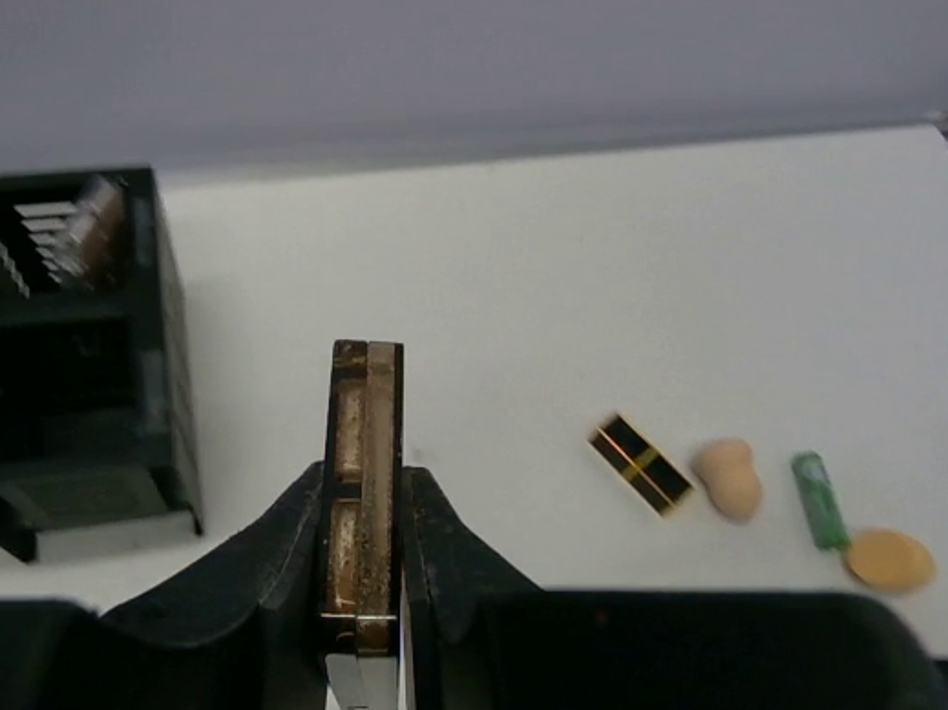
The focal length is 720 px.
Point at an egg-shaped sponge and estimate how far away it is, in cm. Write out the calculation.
Pixel: (727, 479)
Edges: (712, 440), (751, 518)
Size in pixels = sqrt((751 - 712)^2 + (518 - 440)^2) = 87 px
Physical size: about 5.8 cm
Distance = focal length * physical size / size in pixels = 720 * 5.8 / 87 = 48.0 cm
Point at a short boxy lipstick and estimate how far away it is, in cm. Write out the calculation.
Pixel: (638, 464)
Edges: (600, 425), (678, 502)
Size in pixels = sqrt((678 - 600)^2 + (502 - 425)^2) = 110 px
Physical size: about 7.2 cm
Distance = focal length * physical size / size in pixels = 720 * 7.2 / 110 = 47.1 cm
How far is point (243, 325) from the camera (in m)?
0.519
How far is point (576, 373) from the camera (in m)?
0.535
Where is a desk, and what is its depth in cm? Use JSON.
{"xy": [589, 260], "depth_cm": 58.7}
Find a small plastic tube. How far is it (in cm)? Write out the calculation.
Pixel: (819, 497)
Edges: (802, 453), (835, 548)
Size in pixels = sqrt((835 - 802)^2 + (548 - 453)^2) = 101 px
Physical size: about 6.8 cm
Distance = focal length * physical size / size in pixels = 720 * 6.8 / 101 = 48.5 cm
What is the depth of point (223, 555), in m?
0.094
